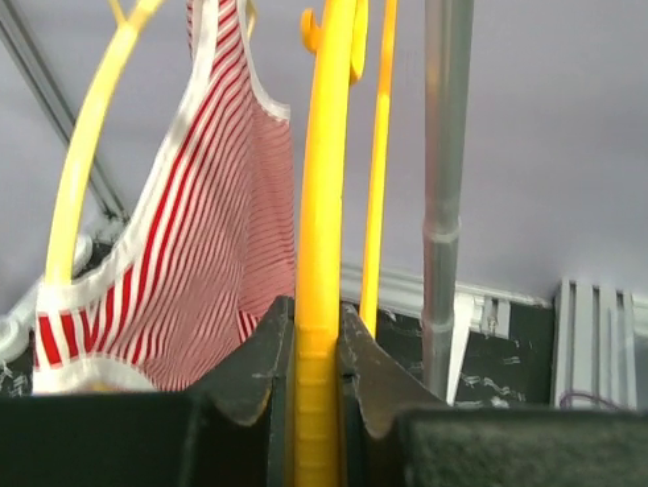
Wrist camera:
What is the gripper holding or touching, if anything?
The gripper is holding a yellow plastic bar.

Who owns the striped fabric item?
Can't tell from the photo

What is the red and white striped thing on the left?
A piece of striped clothing

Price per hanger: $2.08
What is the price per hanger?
The price per hanger is $2.08.

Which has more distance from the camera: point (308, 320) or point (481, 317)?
Point (481, 317).

